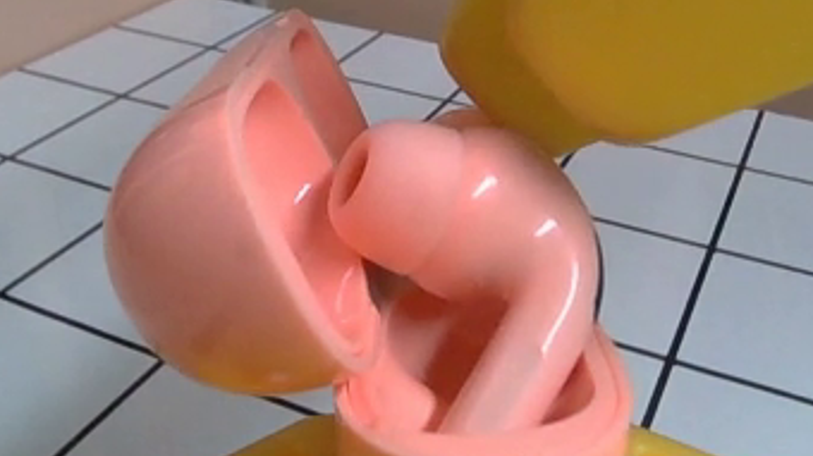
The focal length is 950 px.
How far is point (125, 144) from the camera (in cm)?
58.8
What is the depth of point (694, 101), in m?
0.07
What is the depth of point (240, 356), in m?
0.07
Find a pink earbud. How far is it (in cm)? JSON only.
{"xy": [472, 213], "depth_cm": 7.3}
